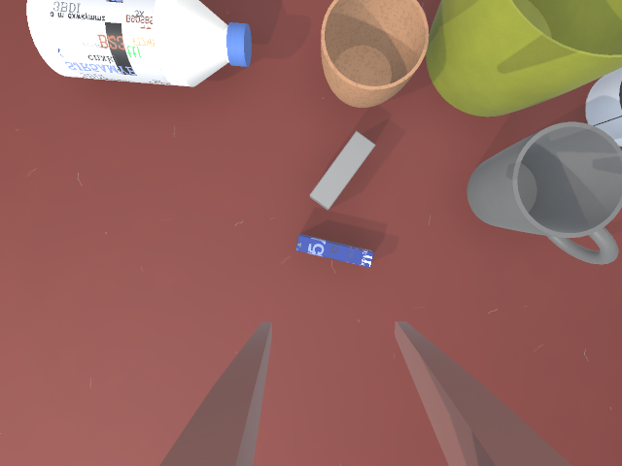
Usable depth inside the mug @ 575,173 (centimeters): 8.0 centimeters
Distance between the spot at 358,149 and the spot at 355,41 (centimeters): 9.7 centimeters
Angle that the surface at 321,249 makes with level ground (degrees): 0°
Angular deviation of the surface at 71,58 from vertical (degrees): 32°
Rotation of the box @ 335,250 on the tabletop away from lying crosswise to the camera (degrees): 13°
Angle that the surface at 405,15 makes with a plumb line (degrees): 2°
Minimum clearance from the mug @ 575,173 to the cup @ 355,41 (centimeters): 8.6 centimeters
